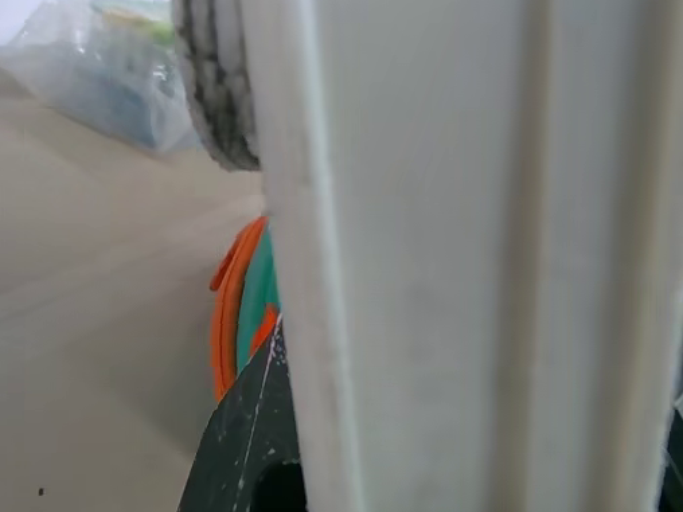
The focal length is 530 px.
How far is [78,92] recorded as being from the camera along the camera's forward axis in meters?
0.552

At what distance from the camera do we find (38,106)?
1.897ft

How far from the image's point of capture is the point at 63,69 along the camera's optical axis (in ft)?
1.776

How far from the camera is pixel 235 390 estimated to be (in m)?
0.070

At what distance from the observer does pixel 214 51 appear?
57 mm

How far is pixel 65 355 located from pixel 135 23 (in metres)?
0.380

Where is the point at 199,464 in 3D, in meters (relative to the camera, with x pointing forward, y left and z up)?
(0.063, 0.017, -0.025)

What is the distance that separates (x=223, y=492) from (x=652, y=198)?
0.183 ft

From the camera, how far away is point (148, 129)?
55.6 cm

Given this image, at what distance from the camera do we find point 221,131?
2.41 inches

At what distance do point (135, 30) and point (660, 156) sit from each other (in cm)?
58.7

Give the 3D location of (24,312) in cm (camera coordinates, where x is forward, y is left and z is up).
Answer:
(33.2, 19.4, -3.5)

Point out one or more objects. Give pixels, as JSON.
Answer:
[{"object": "box", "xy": [476, 260]}]

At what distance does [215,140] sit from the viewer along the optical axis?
6.3 centimetres

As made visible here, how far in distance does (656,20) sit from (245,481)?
64mm
